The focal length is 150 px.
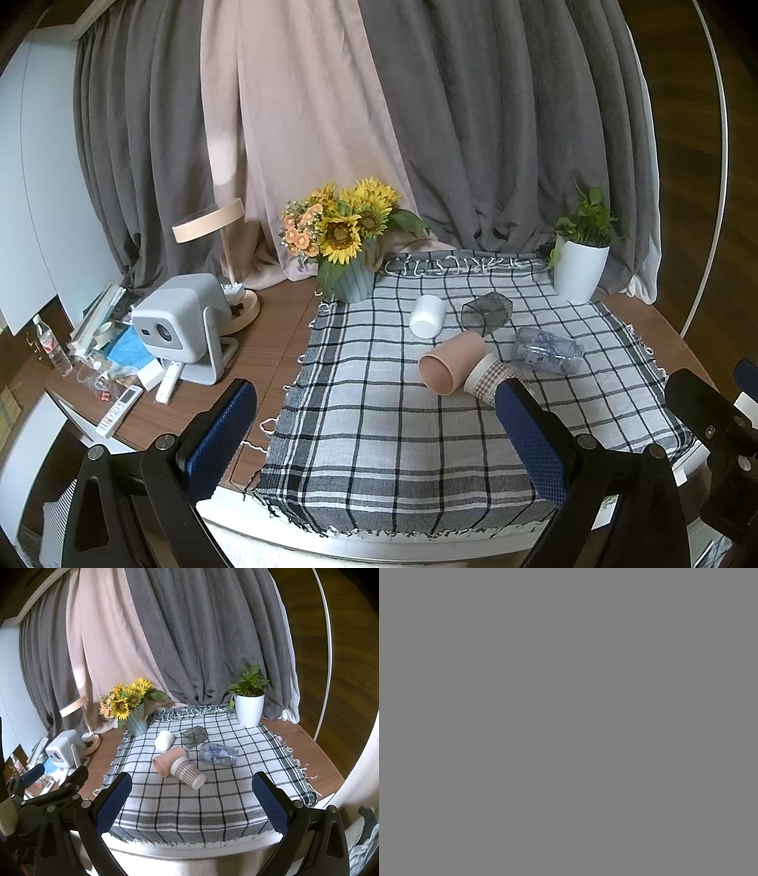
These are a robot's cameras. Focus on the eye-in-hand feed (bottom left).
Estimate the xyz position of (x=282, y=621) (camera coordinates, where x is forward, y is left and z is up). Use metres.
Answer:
(0.426, -0.419, 0.498)

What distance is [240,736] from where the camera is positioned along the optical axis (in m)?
0.59

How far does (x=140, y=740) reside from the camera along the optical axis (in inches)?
26.66

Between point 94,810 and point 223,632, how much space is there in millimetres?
772

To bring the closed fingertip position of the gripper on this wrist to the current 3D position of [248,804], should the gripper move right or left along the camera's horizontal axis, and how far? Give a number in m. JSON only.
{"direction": "right", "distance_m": 0.150}

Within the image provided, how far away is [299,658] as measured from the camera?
46.7cm

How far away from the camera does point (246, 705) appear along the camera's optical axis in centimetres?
57.6

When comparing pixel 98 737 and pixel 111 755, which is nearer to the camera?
pixel 111 755

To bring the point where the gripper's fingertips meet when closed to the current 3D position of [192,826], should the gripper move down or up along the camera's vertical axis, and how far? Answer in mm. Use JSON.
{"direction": "down", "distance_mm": 203}

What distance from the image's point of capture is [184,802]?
0.38 m

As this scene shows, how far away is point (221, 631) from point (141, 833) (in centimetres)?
87.3

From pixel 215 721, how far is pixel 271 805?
0.66 meters

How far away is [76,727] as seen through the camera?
2.669 feet

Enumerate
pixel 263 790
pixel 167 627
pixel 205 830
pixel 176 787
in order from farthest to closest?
pixel 167 627
pixel 176 787
pixel 205 830
pixel 263 790

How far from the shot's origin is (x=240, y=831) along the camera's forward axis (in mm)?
305

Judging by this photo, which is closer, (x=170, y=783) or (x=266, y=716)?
(x=170, y=783)

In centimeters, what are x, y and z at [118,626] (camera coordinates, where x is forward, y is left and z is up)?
(51.0, 35.5, 50.3)

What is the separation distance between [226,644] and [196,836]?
2.572 feet

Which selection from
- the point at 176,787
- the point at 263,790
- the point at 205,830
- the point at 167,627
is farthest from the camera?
the point at 167,627

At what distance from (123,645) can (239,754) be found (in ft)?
2.37

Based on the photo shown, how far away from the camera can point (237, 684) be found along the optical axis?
0.57m

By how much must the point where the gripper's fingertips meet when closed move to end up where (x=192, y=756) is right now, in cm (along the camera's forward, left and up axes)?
(40.4, -0.3, -5.9)

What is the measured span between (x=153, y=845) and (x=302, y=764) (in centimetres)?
60.6

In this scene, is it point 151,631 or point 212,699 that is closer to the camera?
point 151,631

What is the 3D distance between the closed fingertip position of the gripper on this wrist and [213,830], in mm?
276

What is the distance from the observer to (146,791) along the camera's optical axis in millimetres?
422

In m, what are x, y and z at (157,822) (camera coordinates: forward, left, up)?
(0.328, 0.090, -0.244)
